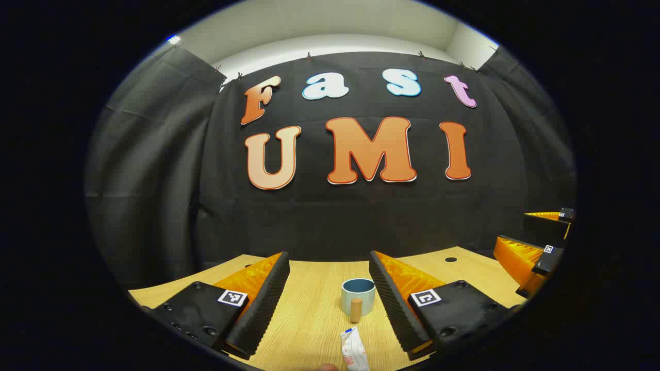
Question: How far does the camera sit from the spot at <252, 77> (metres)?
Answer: 0.722 m

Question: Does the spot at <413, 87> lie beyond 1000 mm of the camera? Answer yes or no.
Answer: no

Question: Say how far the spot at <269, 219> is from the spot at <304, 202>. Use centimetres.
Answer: 19.0 cm

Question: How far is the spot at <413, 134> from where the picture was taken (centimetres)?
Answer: 60.9 cm

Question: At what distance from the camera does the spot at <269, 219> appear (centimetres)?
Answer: 69.5 cm

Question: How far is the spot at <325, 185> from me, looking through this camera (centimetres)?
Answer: 65.1 cm

